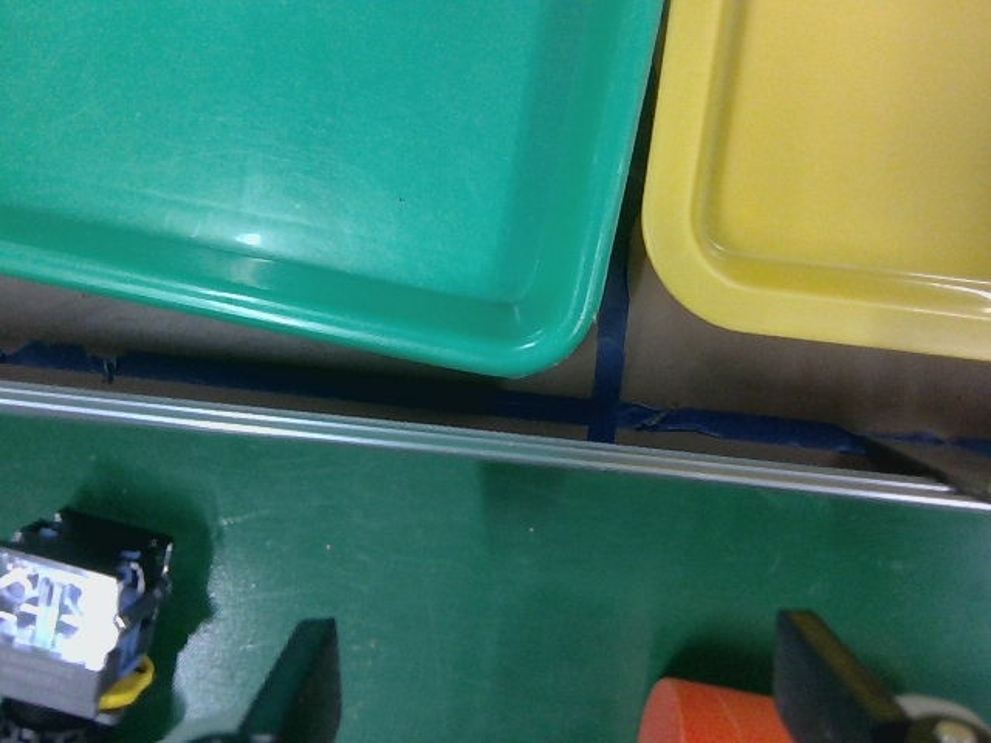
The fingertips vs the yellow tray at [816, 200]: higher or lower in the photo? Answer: Lower
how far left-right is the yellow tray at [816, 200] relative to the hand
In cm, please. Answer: Right: 9.4 centimeters
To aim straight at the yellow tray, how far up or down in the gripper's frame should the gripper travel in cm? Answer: Up: 10.5 centimeters
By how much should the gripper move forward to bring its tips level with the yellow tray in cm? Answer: 9.2 centimeters
